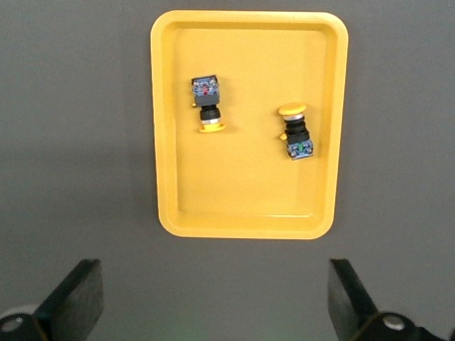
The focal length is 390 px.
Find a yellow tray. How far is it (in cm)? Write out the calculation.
Pixel: (228, 182)
Endpoints: (246, 237), (249, 11)
Apparent span = √((249 − 246)² + (237 − 11)²) = 226 px
True span ≈ 33.1 cm
Depth = focal length × true span ÷ apparent span = 390 × 33.1 ÷ 226 = 57.1 cm
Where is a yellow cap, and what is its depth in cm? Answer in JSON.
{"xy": [295, 108], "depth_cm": 53.4}
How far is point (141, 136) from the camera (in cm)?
58.5
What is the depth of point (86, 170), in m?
0.603
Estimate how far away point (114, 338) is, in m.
0.682
